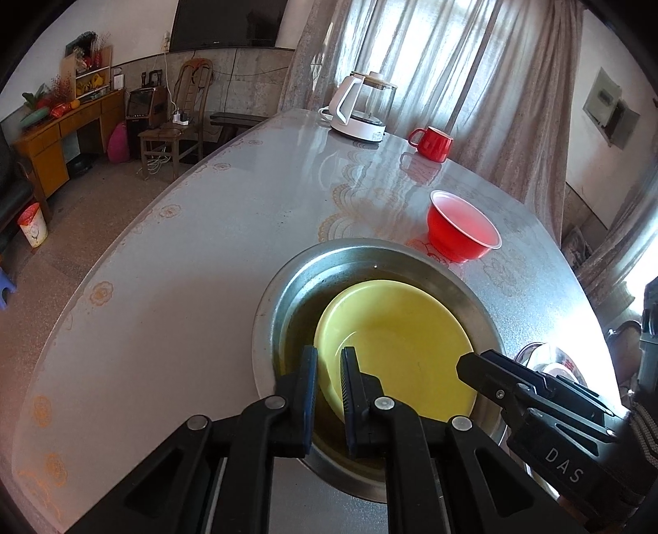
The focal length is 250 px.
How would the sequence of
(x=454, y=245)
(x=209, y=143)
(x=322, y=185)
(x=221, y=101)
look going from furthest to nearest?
1. (x=209, y=143)
2. (x=221, y=101)
3. (x=322, y=185)
4. (x=454, y=245)

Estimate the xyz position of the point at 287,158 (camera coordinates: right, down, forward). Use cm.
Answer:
(-6.4, -20.9, 37.0)

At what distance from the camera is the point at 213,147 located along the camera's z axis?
174.2 cm

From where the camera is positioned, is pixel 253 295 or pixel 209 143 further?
pixel 209 143

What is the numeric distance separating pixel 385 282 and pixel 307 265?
5.5cm

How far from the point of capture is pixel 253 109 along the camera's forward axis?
5.128 ft

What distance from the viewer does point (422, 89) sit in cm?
122.6

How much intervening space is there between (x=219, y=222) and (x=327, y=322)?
0.170 metres

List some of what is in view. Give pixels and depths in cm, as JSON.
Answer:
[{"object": "steel basin", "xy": [287, 296], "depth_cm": 14.2}, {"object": "yellow bowl", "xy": [397, 349], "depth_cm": 17.6}]

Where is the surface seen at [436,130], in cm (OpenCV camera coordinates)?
(30.7, -43.8, 56.0)

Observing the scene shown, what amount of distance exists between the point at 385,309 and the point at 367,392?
0.096 metres

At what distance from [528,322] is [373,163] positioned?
39.3cm

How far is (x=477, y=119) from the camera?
125.2 centimetres

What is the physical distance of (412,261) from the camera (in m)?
0.190

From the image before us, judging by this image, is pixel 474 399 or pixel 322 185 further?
pixel 322 185

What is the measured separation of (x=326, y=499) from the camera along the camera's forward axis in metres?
0.113

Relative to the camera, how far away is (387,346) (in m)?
0.176

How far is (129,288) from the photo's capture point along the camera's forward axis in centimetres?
16.5
